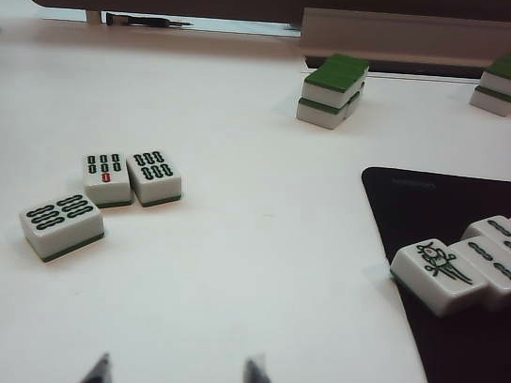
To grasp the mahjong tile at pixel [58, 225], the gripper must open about 51 millimetres.
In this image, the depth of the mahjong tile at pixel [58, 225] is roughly 281 millimetres.
